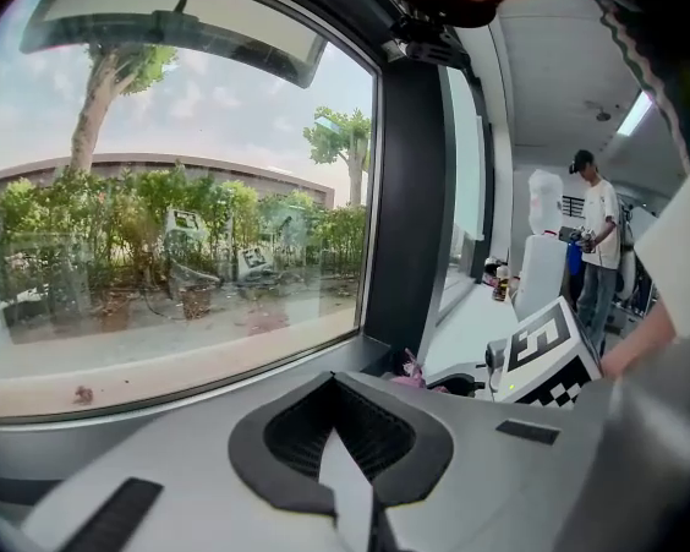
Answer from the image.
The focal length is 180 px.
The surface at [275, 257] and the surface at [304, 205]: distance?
8.3 cm.

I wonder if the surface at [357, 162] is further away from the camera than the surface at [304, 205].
Yes.

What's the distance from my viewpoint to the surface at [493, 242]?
205.5 cm.

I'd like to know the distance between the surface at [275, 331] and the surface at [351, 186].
26.3 cm.

